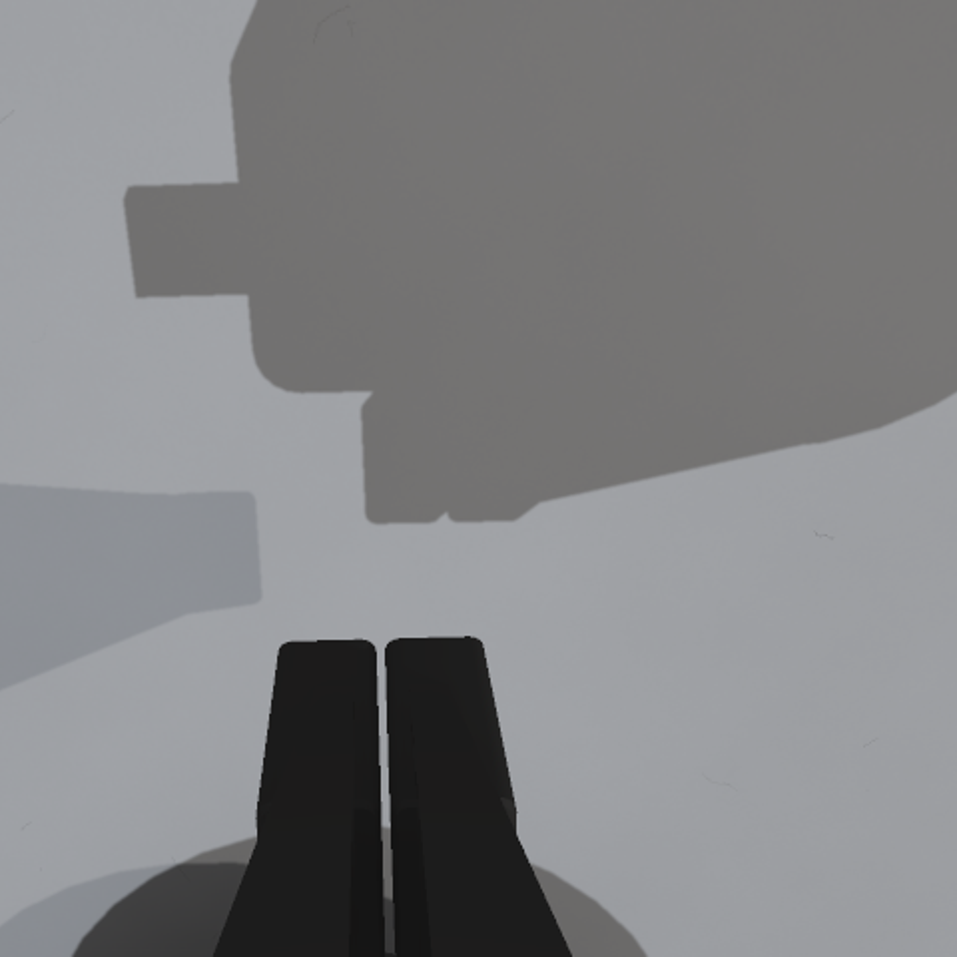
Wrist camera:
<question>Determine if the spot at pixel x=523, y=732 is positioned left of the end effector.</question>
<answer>no</answer>
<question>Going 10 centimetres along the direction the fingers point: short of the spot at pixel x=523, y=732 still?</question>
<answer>no</answer>
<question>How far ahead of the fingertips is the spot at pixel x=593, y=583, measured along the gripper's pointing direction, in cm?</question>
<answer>approx. 5 centimetres</answer>
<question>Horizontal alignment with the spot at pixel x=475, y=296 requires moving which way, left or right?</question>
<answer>right</answer>
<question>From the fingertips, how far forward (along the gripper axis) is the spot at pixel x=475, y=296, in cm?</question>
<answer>approx. 5 centimetres</answer>
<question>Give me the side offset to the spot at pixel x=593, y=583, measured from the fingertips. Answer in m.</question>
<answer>right: 0.04 metres</answer>
